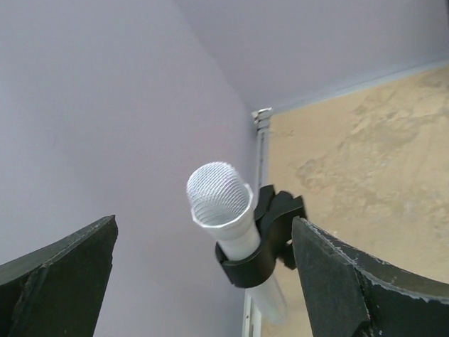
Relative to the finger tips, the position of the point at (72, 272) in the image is lower.
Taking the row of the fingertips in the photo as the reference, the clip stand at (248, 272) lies below it.
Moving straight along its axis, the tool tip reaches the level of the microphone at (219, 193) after 52 mm.
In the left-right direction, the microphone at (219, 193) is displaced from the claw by 7 mm right.
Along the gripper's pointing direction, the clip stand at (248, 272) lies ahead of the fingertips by 30 mm.
